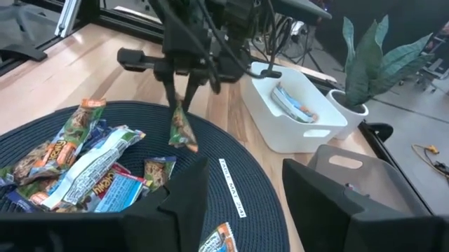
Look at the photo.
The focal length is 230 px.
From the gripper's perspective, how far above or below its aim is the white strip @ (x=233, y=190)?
down 13.9 cm
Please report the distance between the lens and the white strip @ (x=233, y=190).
32.0 cm
